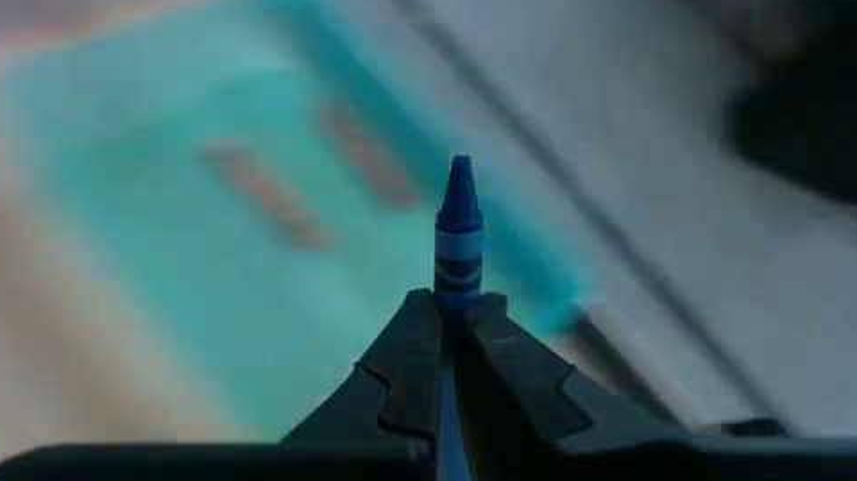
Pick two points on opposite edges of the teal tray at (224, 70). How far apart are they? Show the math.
Actual size ≈ 19.4 cm
Edge pixels: (116, 280), (364, 45)
Apparent size = √((364 - 116)² + (280 - 45)²) = 342 px
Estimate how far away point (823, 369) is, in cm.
175.7
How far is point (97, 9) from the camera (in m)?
0.353
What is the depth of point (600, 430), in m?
0.060
